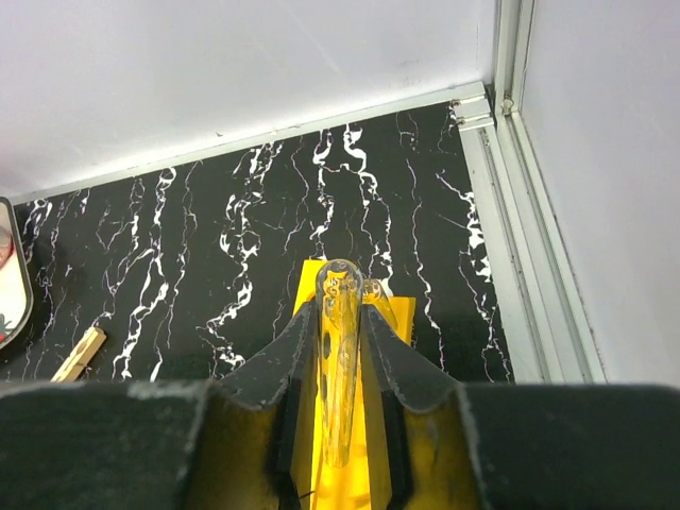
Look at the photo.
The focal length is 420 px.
Find the distance between point (82, 196) and point (257, 104). Give it in centimeters. -> 29.3 centimetres
Estimate how far from the lens point (294, 160) is. Give it in centimeters. -> 50.4 centimetres
Distance from camera to point (82, 196): does it exceed 40 centimetres? -> Yes
How far back from the lens is point (107, 35) (centimeters)? -> 42.4 centimetres
For my depth test, please say which of point (147, 483) and point (478, 112) is the farther object. -> Point (478, 112)
Need depth of point (257, 104) from the camera. Give it in centimeters. -> 51.5 centimetres
Distance of point (388, 223) from the lens (centimeters)? -> 43.1 centimetres
